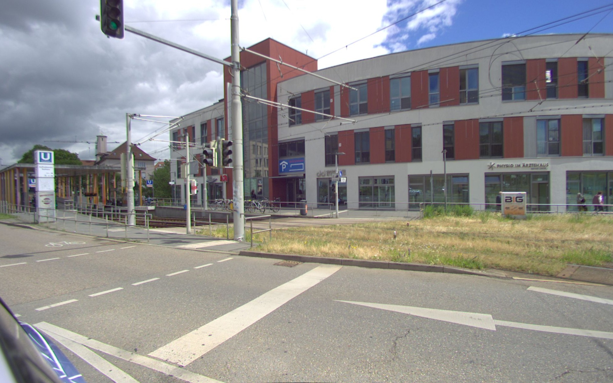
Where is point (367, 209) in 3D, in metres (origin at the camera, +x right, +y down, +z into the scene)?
(4.46, 1.24, 21.73)

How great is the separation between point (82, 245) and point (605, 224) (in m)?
20.4

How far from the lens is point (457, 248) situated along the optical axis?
8.71 meters

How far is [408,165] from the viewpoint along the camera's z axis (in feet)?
82.2

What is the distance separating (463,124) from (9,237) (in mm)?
27186

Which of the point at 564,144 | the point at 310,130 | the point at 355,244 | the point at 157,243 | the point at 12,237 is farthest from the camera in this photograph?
the point at 310,130

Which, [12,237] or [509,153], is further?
[509,153]

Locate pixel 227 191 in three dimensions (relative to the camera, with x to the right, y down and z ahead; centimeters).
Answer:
(-841, 6, 3612)

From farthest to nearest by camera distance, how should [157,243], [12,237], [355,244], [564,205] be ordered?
[564,205]
[12,237]
[157,243]
[355,244]

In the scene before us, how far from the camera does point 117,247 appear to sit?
996 centimetres

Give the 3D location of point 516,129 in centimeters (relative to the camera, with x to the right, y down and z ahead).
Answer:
(1552, -425, 2299)

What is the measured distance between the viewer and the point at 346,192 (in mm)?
27261

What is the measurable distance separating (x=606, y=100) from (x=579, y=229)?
1765 centimetres

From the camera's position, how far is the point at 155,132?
21.5 metres

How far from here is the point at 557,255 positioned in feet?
24.2

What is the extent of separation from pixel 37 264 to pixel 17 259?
3.70 feet

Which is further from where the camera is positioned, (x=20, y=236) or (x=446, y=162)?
(x=446, y=162)

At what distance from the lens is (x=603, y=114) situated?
884 inches

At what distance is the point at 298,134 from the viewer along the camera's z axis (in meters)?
30.1

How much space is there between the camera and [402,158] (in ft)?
82.7

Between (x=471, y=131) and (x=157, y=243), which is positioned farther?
(x=471, y=131)

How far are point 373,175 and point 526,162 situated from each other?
1080 centimetres

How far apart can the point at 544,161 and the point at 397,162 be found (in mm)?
10017
